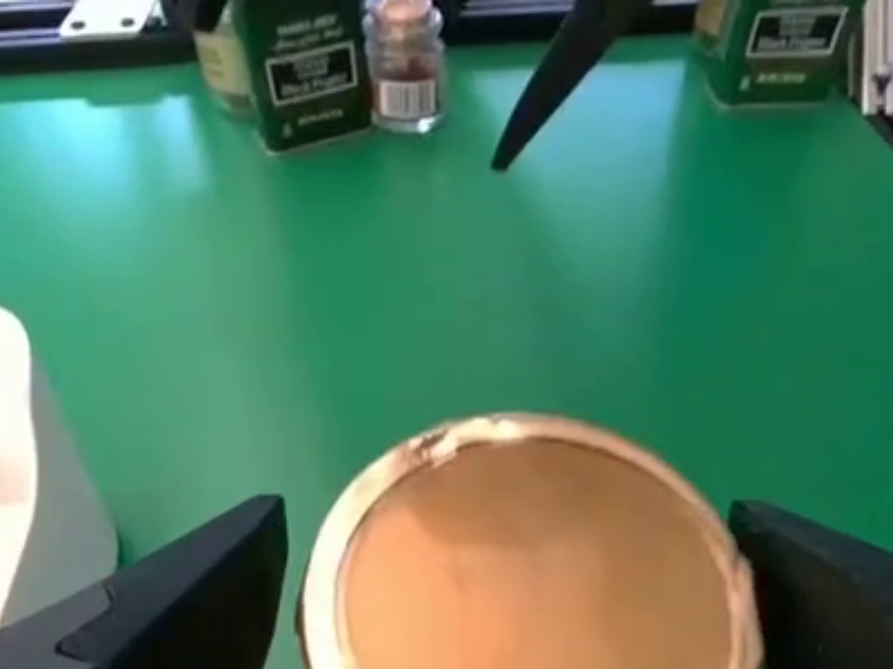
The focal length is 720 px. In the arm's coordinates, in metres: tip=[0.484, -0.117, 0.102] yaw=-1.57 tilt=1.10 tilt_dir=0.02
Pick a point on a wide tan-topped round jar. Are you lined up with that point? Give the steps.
Wide tan-topped round jar: at (529, 618)
Spot straight below the gripper: (490, 533)
Gap right in the picture ≈ 0.003 m
Gap up in the picture ≈ -0.020 m
Picture right, in the arm's axes = (cos(yaw), sin(yaw)) = (cos(-1.57), sin(-1.57)) = (0.001, -1.000)
Picture up, in the arm's axes = (-sin(yaw), cos(yaw)) = (1.000, 0.001)
Move = gap right × picture right + gap up × picture up = 0.003 × (0.001, -1.000) + (-0.020) × (1.000, 0.001) = (-0.020, -0.003) m
Goal = tip + move = (0.484, -0.117) + (-0.020, -0.003) = (0.464, -0.120) m
Distance to move = √((-0.020)² + (-0.003)²) = 0.02022 m
Lined up (within 0.02 m)? 0.02022 ≥ 0.02, so no
